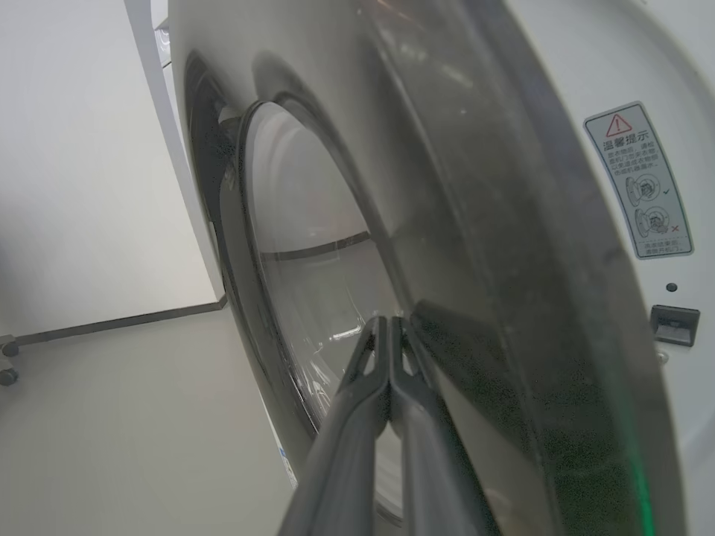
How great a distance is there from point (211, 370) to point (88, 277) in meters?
0.84

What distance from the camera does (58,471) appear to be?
0.81 m

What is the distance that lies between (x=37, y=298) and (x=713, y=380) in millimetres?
2071

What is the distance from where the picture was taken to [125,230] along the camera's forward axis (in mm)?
1472

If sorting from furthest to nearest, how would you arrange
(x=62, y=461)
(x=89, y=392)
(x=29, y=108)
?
(x=29, y=108), (x=89, y=392), (x=62, y=461)

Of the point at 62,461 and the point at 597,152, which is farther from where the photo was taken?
the point at 62,461

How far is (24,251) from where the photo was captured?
1.51m

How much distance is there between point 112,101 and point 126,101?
0.158ft

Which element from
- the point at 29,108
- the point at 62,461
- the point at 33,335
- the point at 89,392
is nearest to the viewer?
the point at 62,461

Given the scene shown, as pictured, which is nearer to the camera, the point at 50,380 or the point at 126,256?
the point at 50,380

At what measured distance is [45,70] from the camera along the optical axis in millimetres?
1295

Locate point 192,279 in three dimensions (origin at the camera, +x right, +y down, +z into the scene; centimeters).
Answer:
(-63.9, 4.6, 146.2)

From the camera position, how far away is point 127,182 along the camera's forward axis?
4.655ft

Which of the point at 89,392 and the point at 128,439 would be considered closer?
the point at 128,439

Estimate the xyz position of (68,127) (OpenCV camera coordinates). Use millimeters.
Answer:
(-1053, -514, 1356)

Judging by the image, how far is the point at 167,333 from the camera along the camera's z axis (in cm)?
140.5

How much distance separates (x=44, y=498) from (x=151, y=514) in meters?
0.28

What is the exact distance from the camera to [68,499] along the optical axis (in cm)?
72.3

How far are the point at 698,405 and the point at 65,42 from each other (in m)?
1.83

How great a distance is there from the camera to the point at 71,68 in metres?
1.30

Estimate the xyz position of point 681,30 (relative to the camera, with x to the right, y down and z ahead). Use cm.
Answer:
(12.6, -9.2, 12.8)

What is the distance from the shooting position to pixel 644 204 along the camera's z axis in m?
0.17

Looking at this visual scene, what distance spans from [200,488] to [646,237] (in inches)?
31.70
